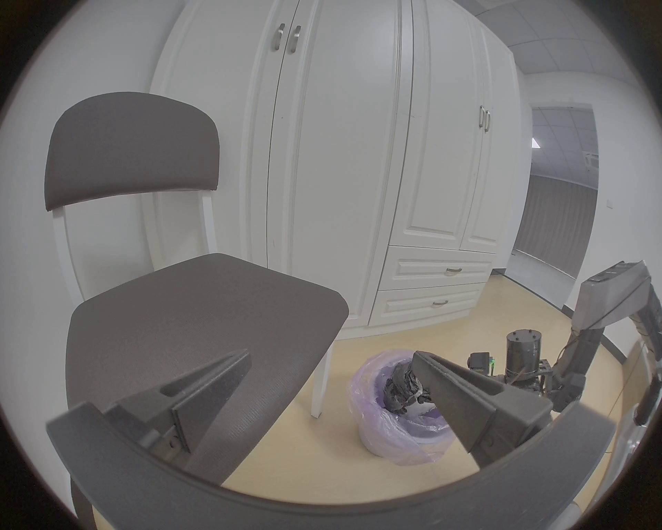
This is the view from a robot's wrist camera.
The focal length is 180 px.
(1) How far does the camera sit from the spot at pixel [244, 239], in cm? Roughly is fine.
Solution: It's about 48 cm away.
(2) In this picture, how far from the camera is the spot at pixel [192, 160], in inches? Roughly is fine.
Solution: Somewhere near 11 in.
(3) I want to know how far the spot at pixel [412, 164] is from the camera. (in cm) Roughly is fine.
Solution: Estimated at 50 cm.
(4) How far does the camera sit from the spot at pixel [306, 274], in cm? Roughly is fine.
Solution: Somewhere near 58 cm.
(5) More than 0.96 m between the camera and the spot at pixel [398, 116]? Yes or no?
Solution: No.
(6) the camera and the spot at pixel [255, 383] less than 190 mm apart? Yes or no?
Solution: Yes.
